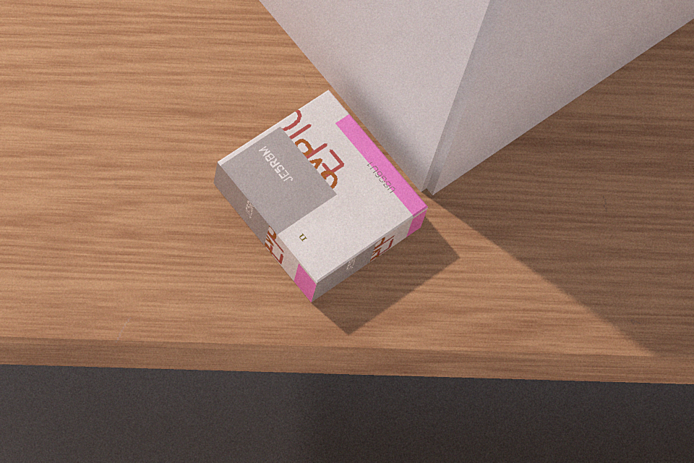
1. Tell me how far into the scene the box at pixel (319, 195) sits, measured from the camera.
It's roughly 112.4 cm from the lens.
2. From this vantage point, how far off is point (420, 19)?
The camera is 105.9 cm from point (420, 19).
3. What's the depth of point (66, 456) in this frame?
190.6 cm.
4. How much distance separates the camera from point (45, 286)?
I'd say 111.4 cm.
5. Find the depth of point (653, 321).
114.5 cm.
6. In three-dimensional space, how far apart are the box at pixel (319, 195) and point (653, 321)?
Roughly 16.5 cm in a straight line.
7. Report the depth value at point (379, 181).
I'd estimate 113.0 cm.
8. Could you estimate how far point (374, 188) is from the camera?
112.9 cm.
